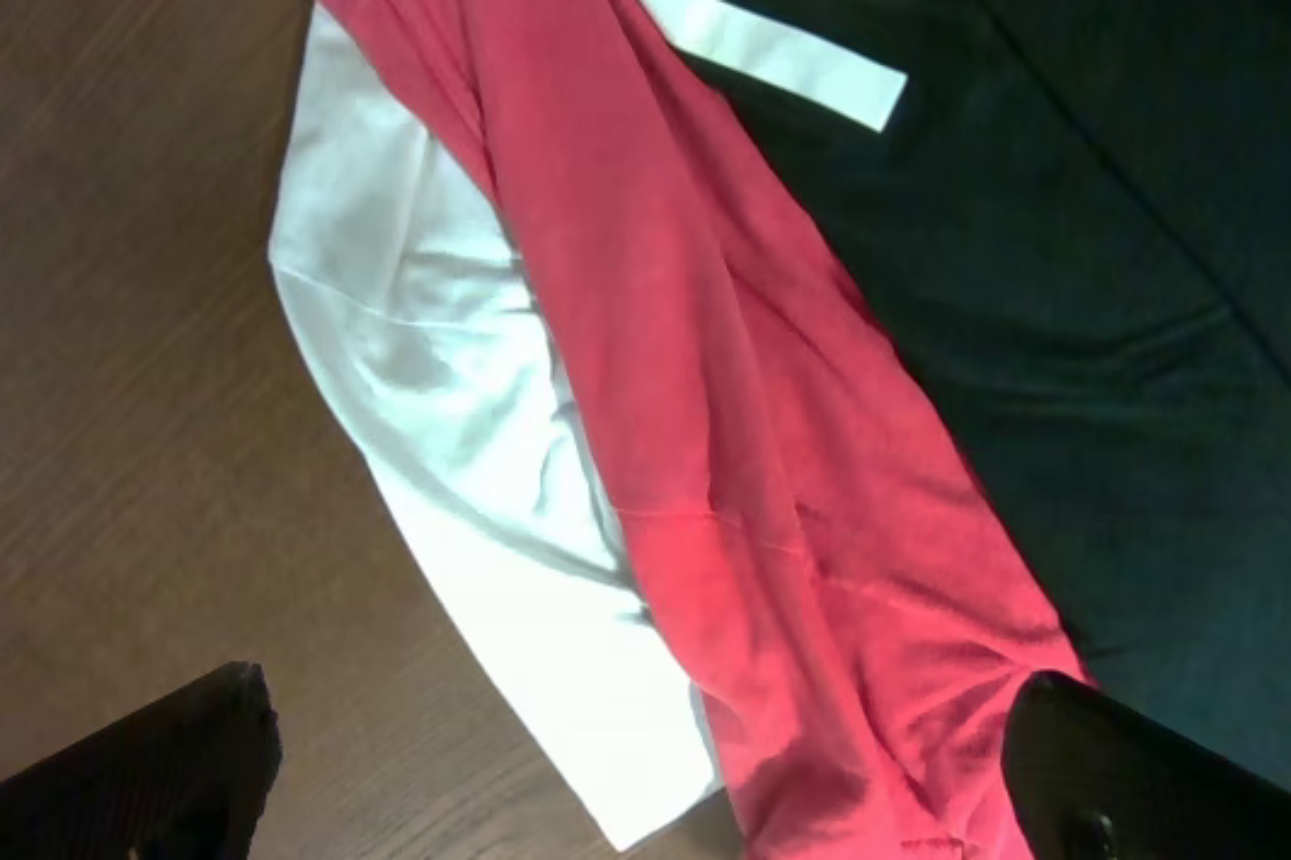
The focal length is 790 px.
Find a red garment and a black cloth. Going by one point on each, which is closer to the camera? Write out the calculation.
Red garment: pixel (853, 616), depth ~ 22.6 cm
Black cloth: pixel (1117, 219), depth ~ 19.8 cm
Depths: 19.8 < 22.6
Closer to the camera: black cloth
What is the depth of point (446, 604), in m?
0.253
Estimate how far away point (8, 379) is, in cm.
26.2
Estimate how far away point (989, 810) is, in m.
0.229
